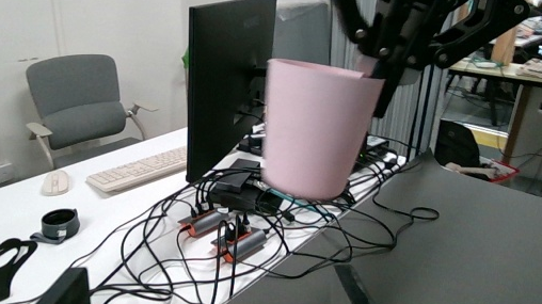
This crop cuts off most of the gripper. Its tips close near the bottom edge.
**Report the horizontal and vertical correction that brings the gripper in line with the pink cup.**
Right by 5.9 cm, up by 7.3 cm

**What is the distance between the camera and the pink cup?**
~24.3 cm

